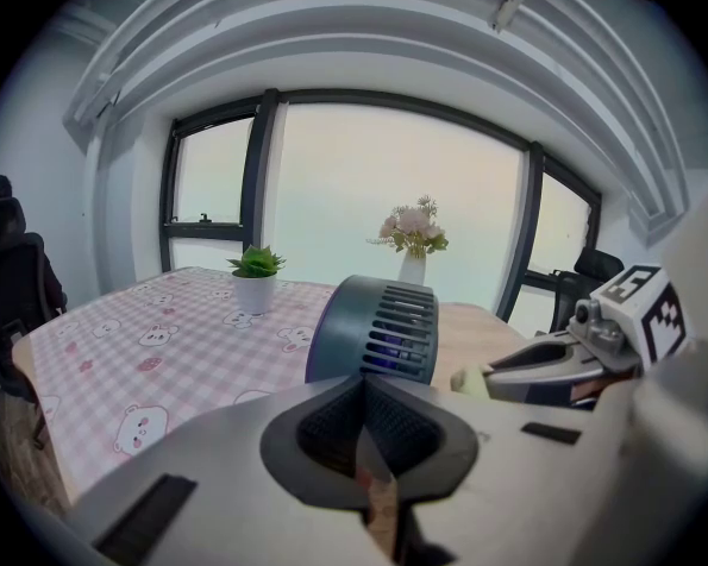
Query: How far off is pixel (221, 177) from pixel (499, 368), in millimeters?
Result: 1533 mm
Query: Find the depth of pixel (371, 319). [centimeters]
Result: 12.8 cm
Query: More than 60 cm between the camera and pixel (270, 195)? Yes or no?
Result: Yes
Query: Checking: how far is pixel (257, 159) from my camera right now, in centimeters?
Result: 84.3 cm
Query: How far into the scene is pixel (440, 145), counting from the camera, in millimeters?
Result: 825 mm
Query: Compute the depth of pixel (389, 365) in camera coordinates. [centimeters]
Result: 11.3 cm
